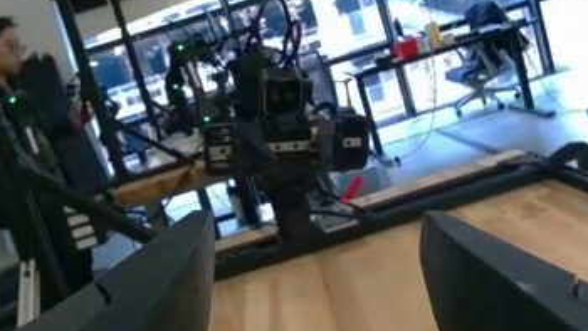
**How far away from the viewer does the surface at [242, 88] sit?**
It's 638 millimeters away.

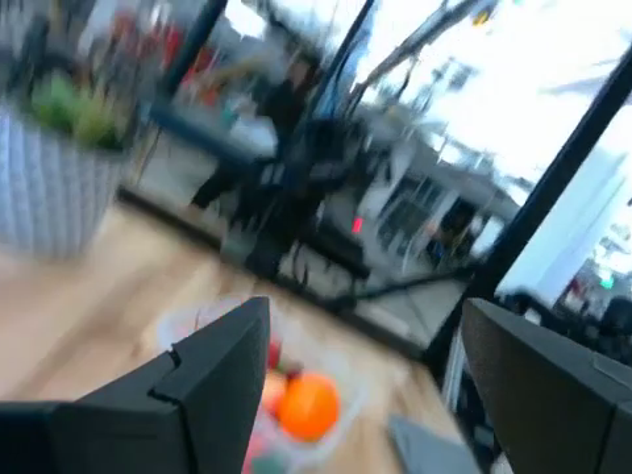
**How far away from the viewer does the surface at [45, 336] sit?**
It's 317 millimeters away.

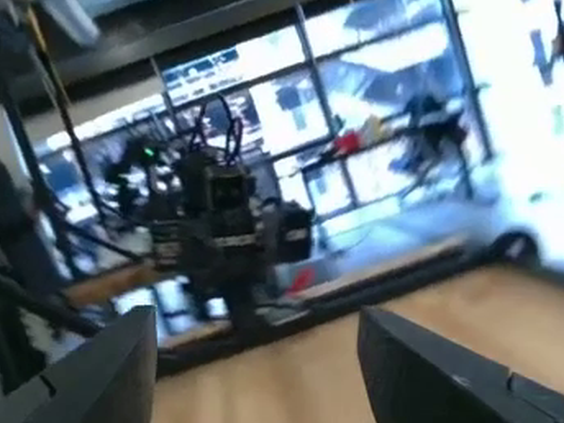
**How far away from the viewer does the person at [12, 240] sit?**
It's 1881 millimeters away.

